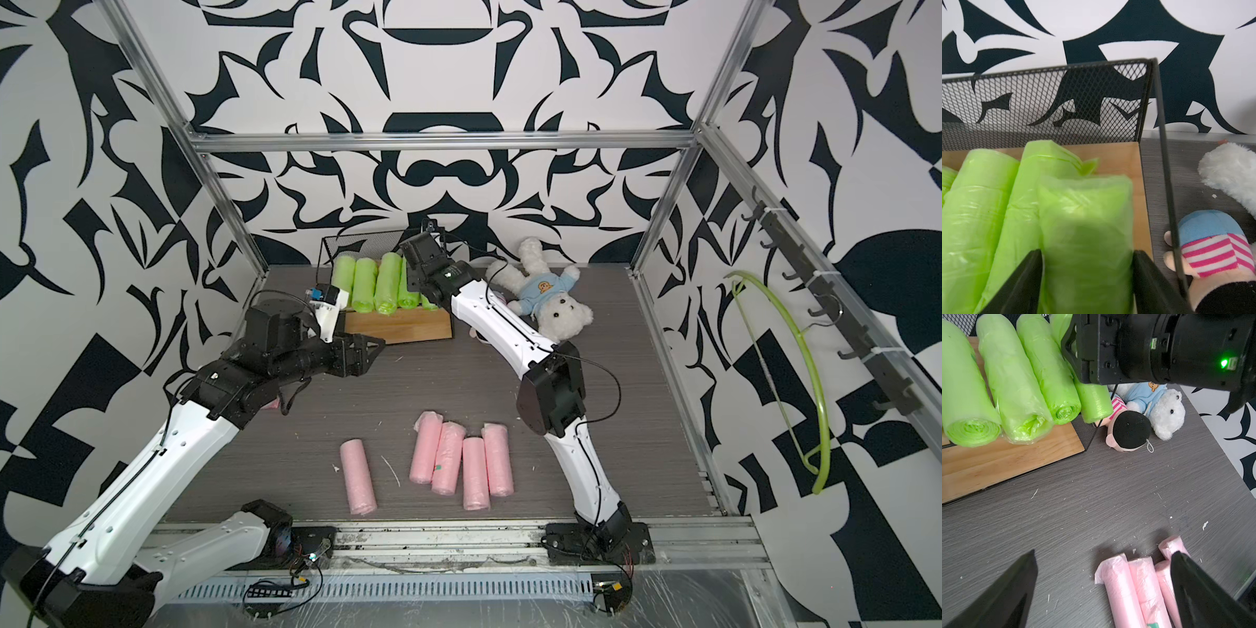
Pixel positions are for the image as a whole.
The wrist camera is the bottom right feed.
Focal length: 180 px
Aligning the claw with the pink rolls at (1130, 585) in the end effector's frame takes 5.2 cm to the right and 22.9 cm down.
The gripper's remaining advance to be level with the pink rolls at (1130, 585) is 12.4 cm.
